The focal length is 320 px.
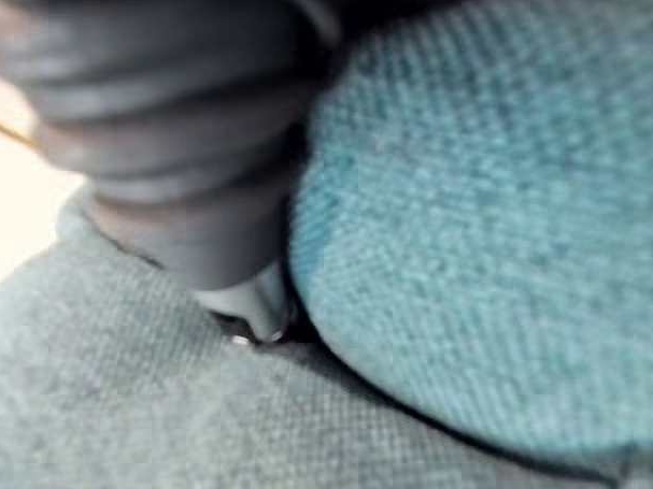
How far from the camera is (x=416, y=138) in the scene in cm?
5.3

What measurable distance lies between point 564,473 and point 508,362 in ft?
0.098

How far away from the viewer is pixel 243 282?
0.240 feet

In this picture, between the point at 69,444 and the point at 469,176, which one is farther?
the point at 69,444

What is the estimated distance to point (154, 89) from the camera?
47 millimetres

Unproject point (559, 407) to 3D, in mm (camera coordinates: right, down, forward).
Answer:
(40, 28, 56)

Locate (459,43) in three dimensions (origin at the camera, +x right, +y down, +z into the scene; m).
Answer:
(0.020, -0.030, 0.049)

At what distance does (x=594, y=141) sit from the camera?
0.046 m

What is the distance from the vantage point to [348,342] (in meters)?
0.069

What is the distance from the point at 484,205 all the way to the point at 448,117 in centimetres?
1.5

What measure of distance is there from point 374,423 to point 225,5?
0.253 feet

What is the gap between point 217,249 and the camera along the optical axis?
2.64 inches

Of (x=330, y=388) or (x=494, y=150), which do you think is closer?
(x=494, y=150)

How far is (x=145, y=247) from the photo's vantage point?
65 mm

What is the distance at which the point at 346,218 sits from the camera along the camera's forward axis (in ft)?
0.201

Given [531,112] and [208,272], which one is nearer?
[531,112]

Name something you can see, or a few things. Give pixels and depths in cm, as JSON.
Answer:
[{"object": "blue cushion", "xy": [485, 219], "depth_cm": 5.1}]

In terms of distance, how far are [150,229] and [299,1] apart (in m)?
0.045
